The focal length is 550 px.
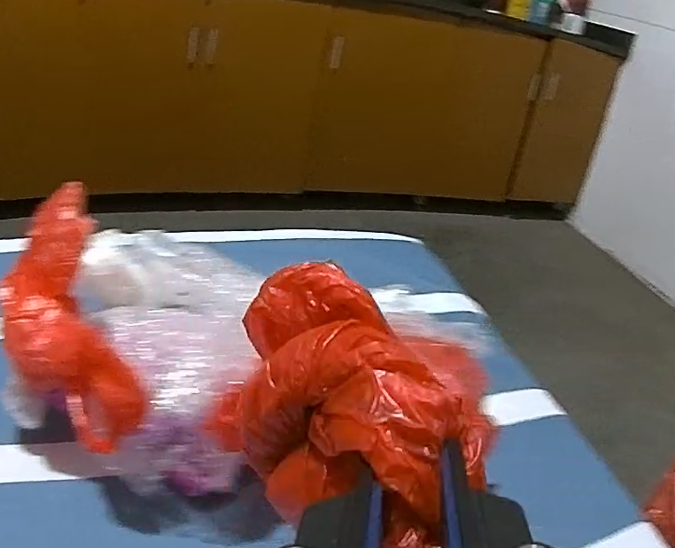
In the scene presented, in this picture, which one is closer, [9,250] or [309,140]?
[9,250]

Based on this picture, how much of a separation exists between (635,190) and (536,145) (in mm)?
421

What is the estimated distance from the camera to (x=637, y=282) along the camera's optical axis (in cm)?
178.0

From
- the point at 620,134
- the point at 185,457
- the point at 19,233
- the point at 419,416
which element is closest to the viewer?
the point at 419,416

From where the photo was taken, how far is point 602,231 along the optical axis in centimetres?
200.0

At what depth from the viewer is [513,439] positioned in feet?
1.070

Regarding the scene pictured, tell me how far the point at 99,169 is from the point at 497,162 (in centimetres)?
139.2

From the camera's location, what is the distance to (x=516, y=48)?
172.1 centimetres

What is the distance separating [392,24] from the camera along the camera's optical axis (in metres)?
1.589

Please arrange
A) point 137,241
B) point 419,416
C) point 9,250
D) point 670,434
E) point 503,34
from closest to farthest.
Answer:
point 419,416 → point 137,241 → point 9,250 → point 670,434 → point 503,34

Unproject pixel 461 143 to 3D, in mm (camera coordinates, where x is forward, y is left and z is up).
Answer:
(1876, -430, 471)

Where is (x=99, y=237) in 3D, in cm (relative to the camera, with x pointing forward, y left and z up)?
(34.4, 16.2, 2.7)

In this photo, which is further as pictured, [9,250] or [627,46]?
[627,46]

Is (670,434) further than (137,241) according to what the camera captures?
Yes

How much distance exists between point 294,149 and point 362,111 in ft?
0.825

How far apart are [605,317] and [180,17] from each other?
1560mm

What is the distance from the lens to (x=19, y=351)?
23.4 centimetres

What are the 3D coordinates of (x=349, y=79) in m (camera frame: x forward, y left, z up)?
(1.656, -0.025, 0.619)

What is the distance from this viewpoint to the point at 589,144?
2001 mm

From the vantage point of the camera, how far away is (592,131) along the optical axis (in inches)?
77.45

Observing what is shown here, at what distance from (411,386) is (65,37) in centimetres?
165.2

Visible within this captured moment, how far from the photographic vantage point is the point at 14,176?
149.8cm

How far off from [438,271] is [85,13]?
1395 millimetres
